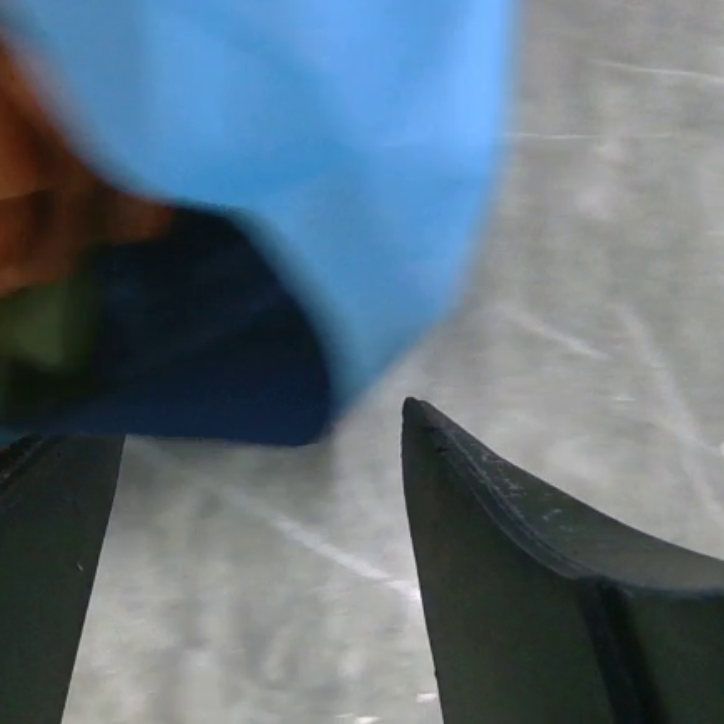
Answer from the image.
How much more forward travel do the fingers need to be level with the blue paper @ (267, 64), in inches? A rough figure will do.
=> 1
